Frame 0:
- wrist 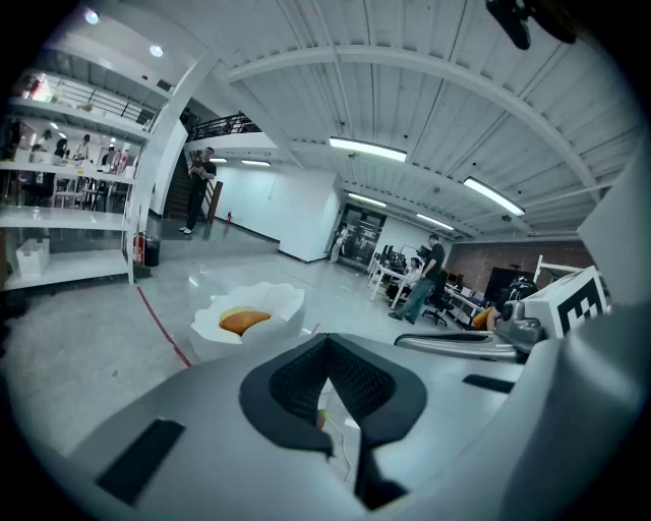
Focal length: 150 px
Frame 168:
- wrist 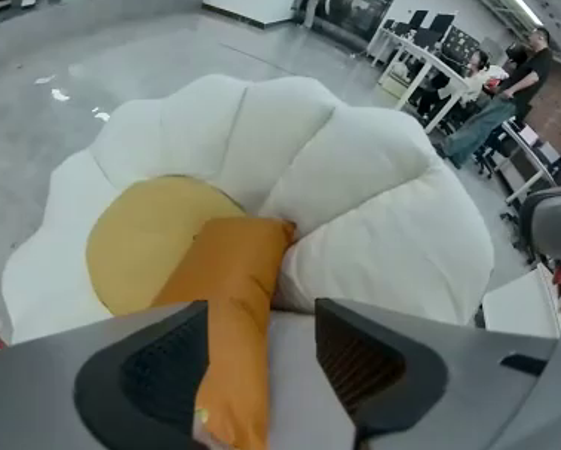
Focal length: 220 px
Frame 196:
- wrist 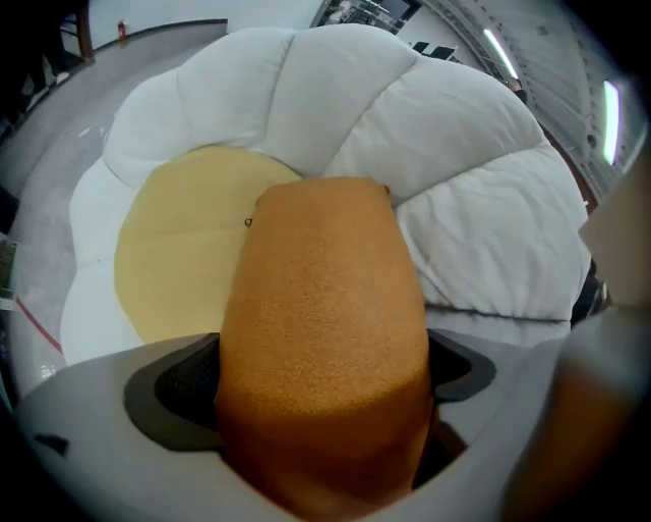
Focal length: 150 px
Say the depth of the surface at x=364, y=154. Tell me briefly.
0.7 feet or so.
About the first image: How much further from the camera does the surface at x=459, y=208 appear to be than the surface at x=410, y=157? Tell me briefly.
2.9 feet, approximately.
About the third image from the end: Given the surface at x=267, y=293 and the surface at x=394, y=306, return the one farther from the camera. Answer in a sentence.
The surface at x=394, y=306 is deeper.
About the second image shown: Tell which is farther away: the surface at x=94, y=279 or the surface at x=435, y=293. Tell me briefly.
Probably the surface at x=94, y=279.
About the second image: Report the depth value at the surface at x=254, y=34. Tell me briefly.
Around 7.0 feet.
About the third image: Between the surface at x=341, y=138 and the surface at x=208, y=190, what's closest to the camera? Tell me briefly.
Should be the surface at x=208, y=190.
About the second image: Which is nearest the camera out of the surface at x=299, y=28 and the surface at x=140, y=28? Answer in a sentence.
The nearer one is the surface at x=140, y=28.
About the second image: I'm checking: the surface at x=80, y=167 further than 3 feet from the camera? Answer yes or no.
No
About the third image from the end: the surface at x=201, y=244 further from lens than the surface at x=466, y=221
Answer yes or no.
No
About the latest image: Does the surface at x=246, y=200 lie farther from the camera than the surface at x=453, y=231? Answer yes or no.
Yes
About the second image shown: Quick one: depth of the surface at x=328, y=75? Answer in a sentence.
I'd estimate 6.9 feet.
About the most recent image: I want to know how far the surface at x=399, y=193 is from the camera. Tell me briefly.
0.6 feet from the camera.
